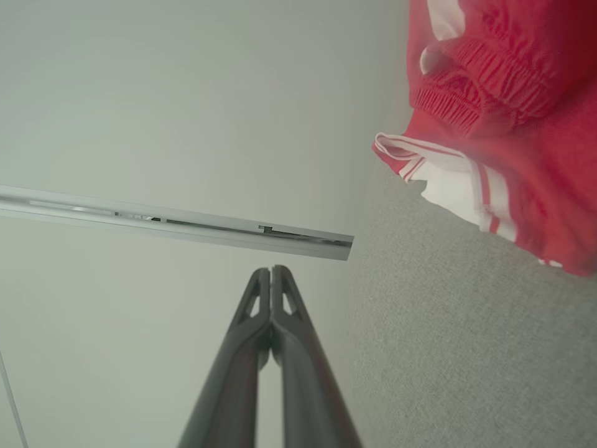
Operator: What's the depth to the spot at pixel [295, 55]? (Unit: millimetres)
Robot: Roughly 672 mm.
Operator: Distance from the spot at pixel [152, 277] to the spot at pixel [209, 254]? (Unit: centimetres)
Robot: Estimated: 16.9 cm.
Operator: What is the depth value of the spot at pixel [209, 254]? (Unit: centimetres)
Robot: Depth: 78.7 cm.
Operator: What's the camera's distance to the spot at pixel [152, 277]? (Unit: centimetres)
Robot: Looks like 78.4 cm.
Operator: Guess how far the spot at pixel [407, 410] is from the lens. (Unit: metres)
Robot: 0.235 m.
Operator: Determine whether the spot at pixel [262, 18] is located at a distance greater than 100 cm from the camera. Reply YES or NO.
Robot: NO
